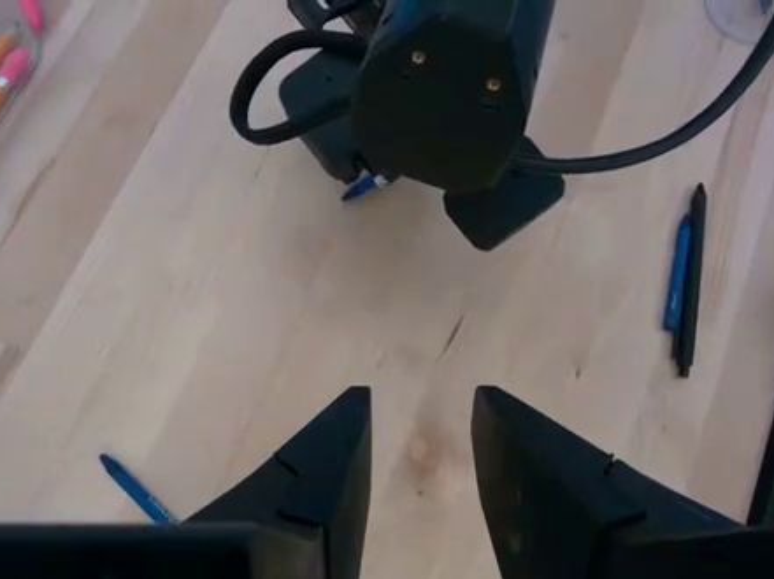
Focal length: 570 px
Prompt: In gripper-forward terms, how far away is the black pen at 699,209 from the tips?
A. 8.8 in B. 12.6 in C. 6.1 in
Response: B

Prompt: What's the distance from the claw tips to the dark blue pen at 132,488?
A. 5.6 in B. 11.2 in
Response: B

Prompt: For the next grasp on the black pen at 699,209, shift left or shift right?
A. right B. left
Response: A

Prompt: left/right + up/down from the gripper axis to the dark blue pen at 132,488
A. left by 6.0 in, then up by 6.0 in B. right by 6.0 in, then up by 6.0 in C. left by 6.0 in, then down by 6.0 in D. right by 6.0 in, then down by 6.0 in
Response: C

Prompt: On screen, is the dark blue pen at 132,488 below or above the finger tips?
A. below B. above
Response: A

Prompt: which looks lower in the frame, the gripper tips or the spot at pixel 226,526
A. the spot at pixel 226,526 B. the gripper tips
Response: A

